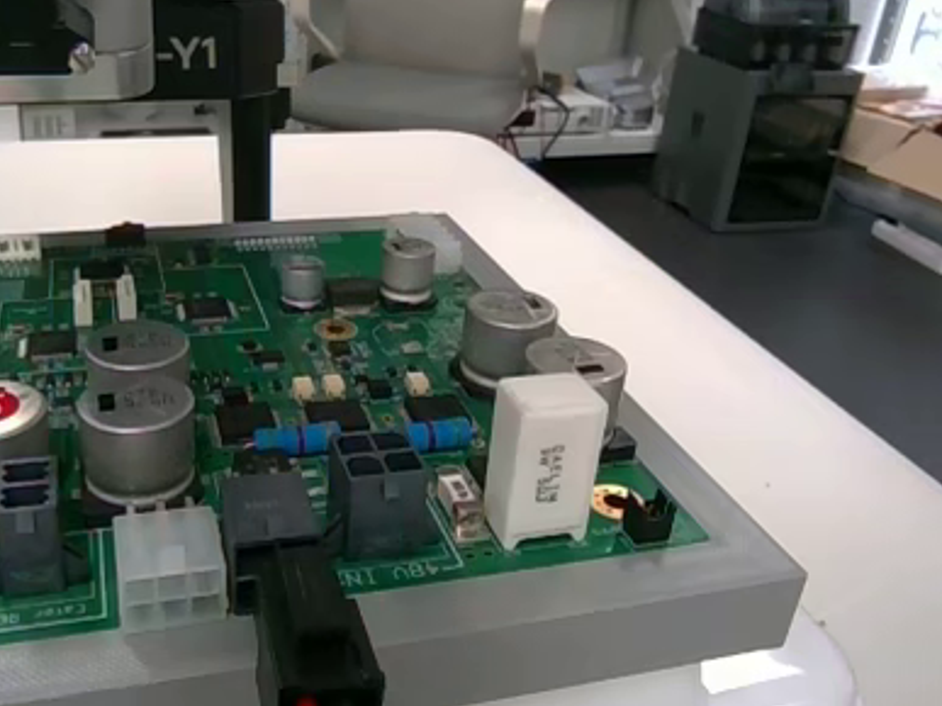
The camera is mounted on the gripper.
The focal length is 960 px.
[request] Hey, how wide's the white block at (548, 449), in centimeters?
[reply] Roughly 1.6 centimeters
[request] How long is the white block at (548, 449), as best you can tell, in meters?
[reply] Roughly 0.025 meters
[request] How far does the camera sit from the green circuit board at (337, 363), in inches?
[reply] Roughly 7.7 inches
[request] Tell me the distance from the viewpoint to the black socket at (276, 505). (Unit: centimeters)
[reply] Roughly 13.5 centimeters
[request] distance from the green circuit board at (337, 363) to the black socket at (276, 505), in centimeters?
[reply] Roughly 6.5 centimeters
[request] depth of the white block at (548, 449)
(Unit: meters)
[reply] Roughly 0.139 meters
